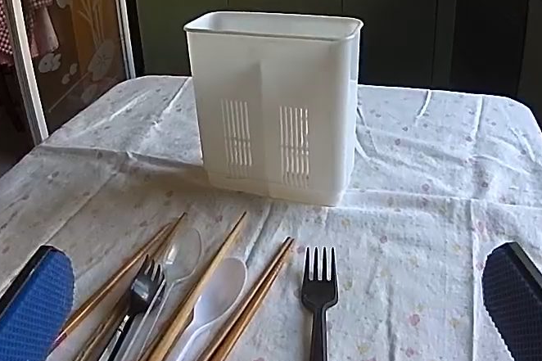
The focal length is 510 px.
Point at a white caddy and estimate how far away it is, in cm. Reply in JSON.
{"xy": [276, 107], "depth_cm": 41.6}
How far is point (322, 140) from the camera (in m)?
0.415
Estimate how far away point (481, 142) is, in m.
0.534
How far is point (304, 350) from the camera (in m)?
0.305
